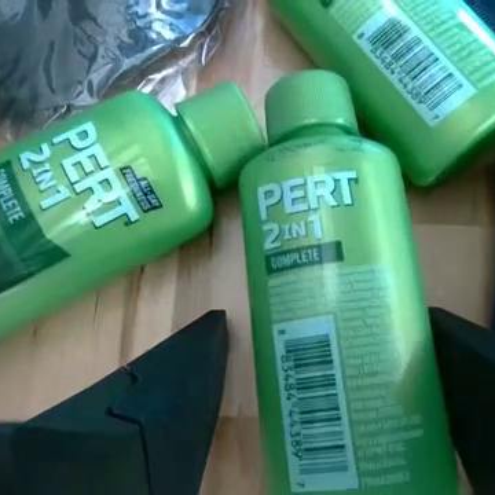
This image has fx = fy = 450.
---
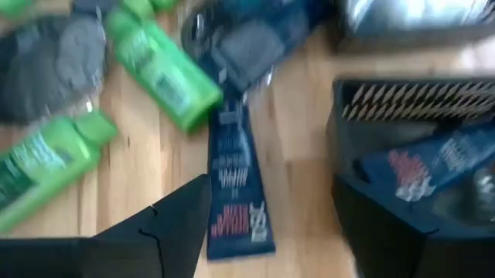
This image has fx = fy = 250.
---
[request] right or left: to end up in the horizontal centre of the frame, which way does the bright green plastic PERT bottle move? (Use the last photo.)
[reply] right
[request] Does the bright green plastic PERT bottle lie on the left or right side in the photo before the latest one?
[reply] right
